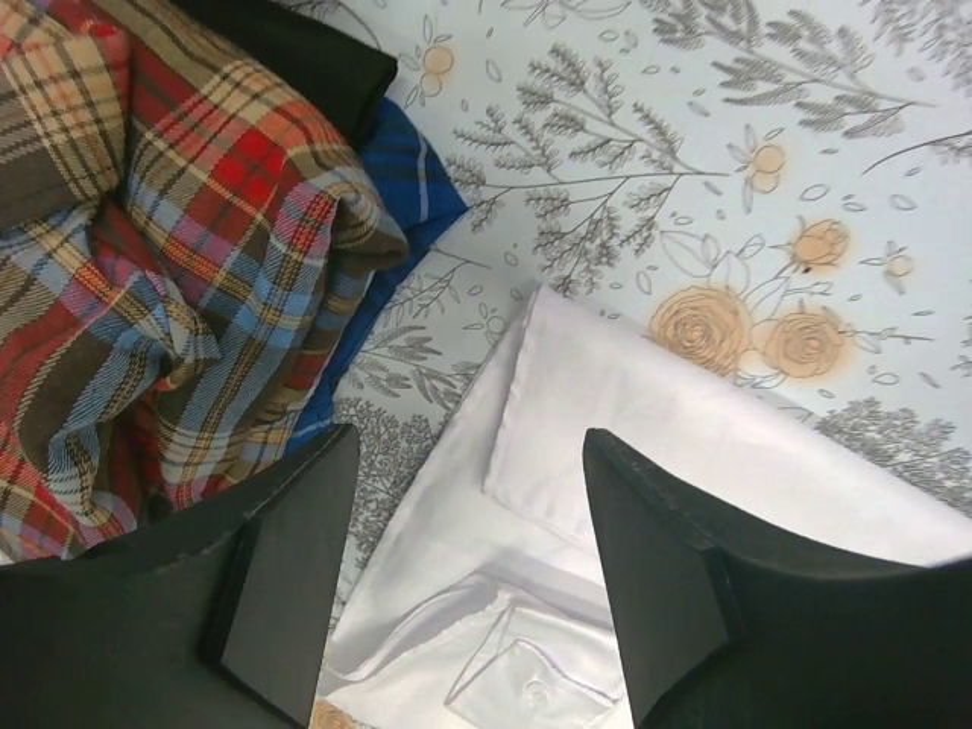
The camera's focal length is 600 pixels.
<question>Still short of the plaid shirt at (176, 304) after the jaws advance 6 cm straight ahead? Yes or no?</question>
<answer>no</answer>
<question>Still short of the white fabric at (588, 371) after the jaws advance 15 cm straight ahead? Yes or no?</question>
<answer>no</answer>
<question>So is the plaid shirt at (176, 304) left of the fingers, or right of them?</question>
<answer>left</answer>
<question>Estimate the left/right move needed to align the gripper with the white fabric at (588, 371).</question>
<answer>4.9 cm to the right</answer>
